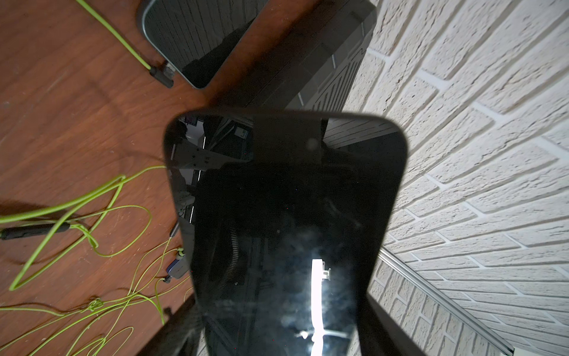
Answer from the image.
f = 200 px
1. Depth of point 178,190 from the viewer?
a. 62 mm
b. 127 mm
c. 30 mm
a
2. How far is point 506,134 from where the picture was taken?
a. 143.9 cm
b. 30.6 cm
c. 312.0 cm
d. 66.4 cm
b
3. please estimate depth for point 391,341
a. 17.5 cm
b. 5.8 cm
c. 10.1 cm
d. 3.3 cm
b
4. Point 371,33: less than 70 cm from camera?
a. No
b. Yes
b
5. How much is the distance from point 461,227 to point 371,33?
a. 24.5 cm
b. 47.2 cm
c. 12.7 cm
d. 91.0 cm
b
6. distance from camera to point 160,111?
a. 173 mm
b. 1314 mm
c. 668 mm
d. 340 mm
a
